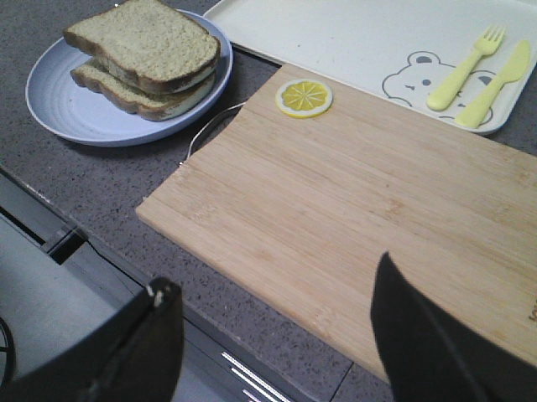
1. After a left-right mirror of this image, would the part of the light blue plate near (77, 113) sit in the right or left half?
right
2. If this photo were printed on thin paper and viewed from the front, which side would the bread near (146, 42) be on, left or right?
left
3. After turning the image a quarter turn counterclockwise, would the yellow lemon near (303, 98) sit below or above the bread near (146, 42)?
above
